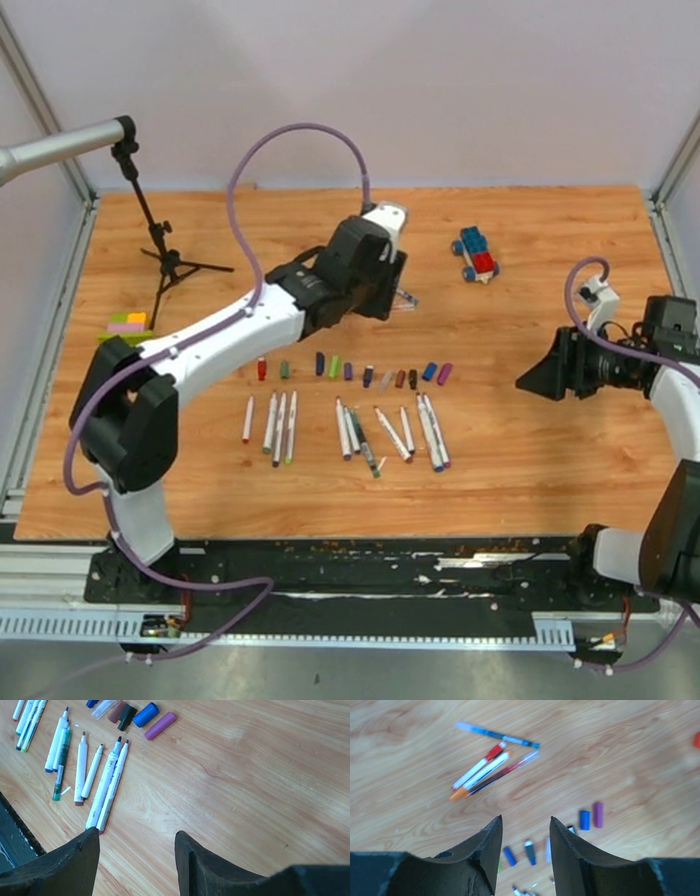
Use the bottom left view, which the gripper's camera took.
- Is the purple cap at pixel (x=160, y=726) left or right of the robot hand?
- right
- How far ahead of the fingertips is the blue cap at pixel (x=146, y=714), measured along the gripper's pointing direction?
- about 17.6 centimeters
- Could you work out how far sideways the hand has to go to line up with the blue cap at pixel (x=146, y=714)?
- 0.6 centimeters right
